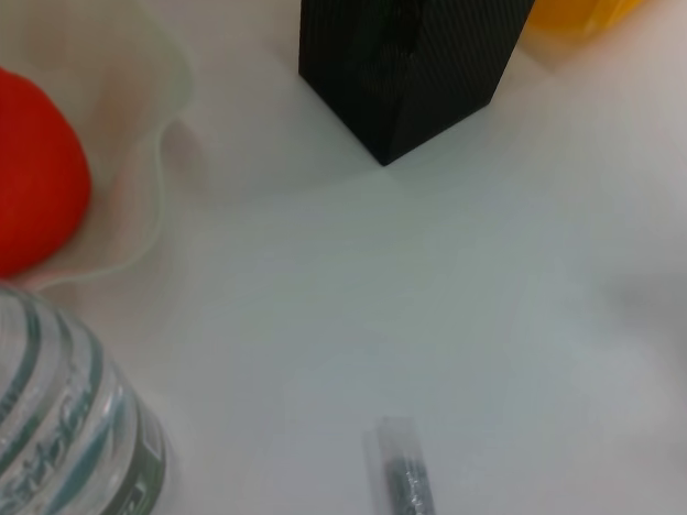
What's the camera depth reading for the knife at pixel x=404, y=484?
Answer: Approximately 24.6 centimeters.
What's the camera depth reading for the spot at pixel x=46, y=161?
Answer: Approximately 25.3 centimeters.
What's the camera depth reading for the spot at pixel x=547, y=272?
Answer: Approximately 30.0 centimeters.
